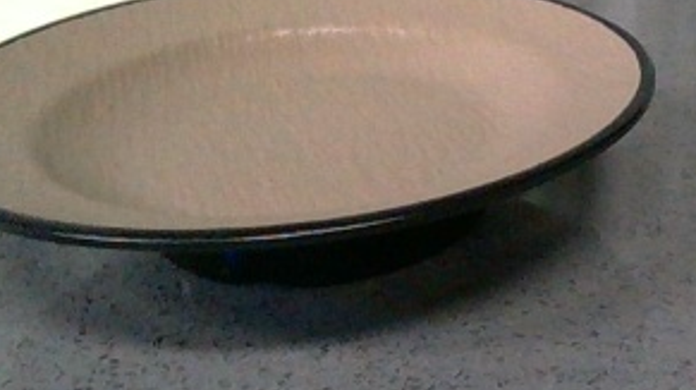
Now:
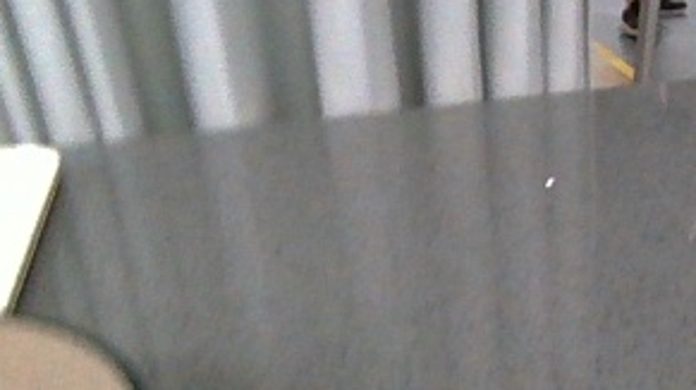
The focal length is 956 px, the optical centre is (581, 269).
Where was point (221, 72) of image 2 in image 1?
out of view
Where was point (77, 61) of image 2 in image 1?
out of view
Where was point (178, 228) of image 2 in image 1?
[595, 0]
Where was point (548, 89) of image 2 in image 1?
out of view
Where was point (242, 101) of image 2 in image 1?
out of view
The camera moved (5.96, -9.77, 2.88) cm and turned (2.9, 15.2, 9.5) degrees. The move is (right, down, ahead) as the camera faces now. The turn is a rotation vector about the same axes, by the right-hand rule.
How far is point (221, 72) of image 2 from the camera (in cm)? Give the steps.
Same point in image 1: out of view, so can't triangulate
Depth ≈ 66.8 cm
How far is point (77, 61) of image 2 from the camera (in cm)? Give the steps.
Same point in image 1: out of view, so can't triangulate
Depth ≈ 63.8 cm
